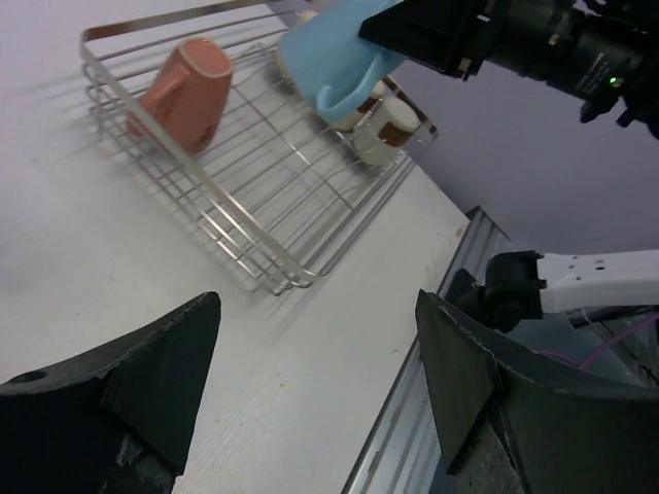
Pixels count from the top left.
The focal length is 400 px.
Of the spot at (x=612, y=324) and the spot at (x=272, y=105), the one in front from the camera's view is the spot at (x=272, y=105).
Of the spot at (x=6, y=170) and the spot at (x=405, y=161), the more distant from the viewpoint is the spot at (x=405, y=161).
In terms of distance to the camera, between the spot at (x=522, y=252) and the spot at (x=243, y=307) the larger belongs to the spot at (x=522, y=252).
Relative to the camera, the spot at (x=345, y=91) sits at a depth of 359 mm.
